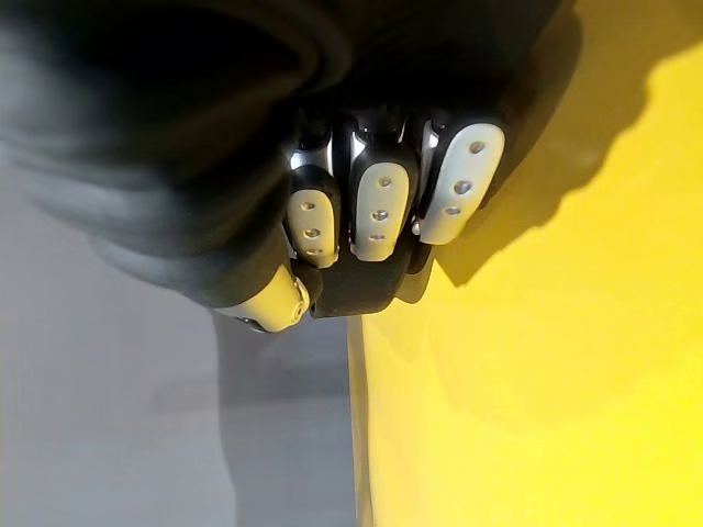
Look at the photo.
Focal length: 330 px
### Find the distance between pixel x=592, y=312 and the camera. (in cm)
8.4 cm

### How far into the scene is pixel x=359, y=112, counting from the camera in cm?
8.4 cm

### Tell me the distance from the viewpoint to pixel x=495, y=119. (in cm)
7.8 cm

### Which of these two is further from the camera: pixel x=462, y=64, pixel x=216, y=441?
pixel x=216, y=441

